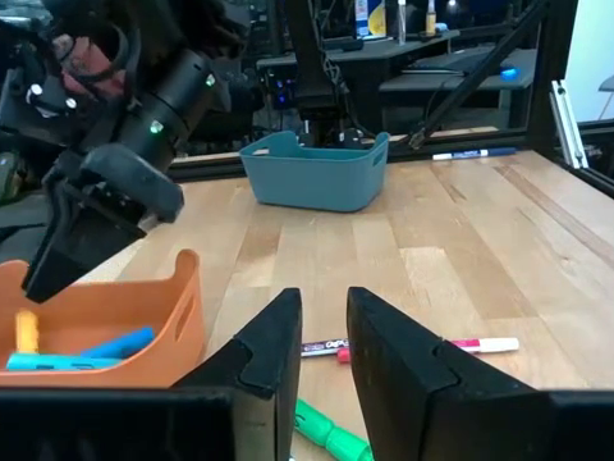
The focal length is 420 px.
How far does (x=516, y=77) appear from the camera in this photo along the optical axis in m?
1.038

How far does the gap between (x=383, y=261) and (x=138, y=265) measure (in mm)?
294

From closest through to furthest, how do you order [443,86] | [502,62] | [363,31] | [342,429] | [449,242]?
[342,429] → [449,242] → [502,62] → [443,86] → [363,31]

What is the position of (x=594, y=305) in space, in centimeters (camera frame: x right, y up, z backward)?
(24.6, -6.4, -36.2)

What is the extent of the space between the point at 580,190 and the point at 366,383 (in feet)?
2.035

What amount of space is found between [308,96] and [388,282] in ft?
1.229

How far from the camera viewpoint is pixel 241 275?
0.460m

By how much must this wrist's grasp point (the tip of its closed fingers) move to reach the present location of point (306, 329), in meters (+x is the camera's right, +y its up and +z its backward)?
(-0.006, -0.068, -0.257)

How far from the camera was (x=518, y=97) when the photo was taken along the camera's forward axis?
3.394ft

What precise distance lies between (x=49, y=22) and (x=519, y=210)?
533mm

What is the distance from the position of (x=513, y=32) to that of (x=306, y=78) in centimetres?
33.7

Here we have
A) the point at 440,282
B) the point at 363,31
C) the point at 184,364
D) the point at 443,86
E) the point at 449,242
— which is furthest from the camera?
the point at 363,31

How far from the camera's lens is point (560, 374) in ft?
0.978

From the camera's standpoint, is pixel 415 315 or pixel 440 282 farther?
pixel 440 282

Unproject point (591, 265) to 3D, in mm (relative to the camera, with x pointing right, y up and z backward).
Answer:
(280, -35, -416)

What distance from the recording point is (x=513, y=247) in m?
0.459

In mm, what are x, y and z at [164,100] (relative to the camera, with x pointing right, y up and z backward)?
(-97, 88, -276)

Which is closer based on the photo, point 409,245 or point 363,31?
point 409,245

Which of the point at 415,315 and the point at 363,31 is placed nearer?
the point at 415,315

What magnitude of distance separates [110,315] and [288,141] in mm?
427

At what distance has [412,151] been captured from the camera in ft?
2.509

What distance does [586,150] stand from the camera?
73.6 centimetres

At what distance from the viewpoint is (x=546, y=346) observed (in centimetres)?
32.4

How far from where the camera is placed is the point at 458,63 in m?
1.276

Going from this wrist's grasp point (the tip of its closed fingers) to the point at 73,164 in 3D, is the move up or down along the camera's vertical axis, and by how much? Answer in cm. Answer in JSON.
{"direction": "up", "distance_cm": 6.2}

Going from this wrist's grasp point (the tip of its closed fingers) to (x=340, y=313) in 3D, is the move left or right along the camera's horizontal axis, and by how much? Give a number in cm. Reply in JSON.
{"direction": "right", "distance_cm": 2.6}

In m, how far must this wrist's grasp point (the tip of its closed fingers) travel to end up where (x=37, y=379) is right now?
0.209
